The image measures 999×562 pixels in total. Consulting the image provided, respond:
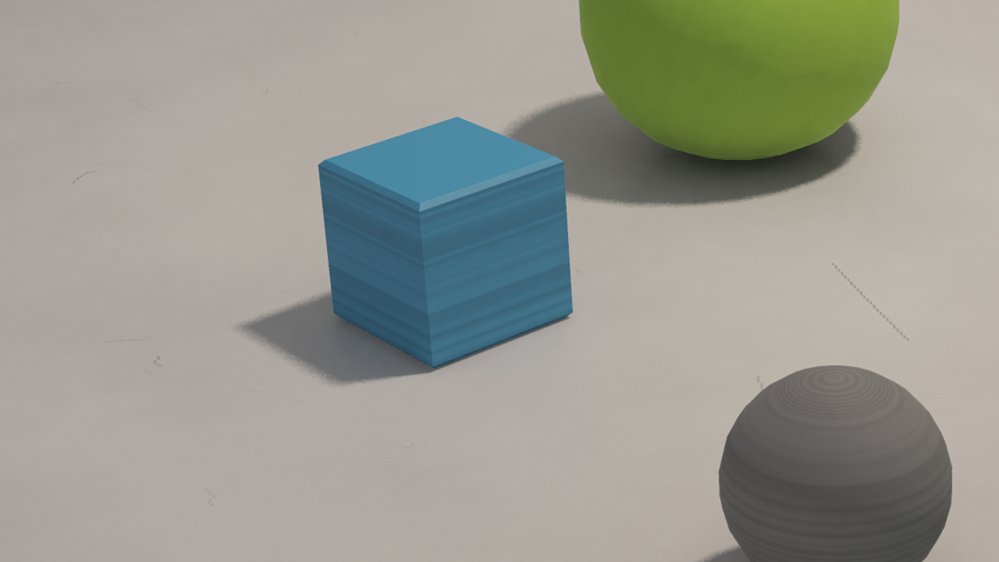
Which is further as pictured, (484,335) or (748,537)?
(484,335)

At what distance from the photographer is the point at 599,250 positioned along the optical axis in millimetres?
596

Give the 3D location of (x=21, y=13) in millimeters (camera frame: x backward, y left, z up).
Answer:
(-807, 158, 89)

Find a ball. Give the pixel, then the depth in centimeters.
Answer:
(835, 471), 42.1 centimeters

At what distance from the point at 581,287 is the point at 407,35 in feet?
0.67

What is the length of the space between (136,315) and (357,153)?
0.229 ft

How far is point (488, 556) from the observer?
1.533 feet

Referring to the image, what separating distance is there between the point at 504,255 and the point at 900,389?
0.13m

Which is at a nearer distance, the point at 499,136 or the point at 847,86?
the point at 499,136

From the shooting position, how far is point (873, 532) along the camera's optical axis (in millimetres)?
423

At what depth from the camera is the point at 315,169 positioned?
0.66 meters

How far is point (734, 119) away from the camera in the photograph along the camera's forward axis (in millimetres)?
612

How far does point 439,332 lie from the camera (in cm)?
53.9

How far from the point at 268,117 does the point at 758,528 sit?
30.6 centimetres

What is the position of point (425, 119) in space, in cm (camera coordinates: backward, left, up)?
(-68.9, 2.1, 4.6)

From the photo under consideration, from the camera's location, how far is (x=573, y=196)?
2.065 feet

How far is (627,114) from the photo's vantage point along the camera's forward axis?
63.3cm

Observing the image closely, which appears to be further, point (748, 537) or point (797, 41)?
point (797, 41)
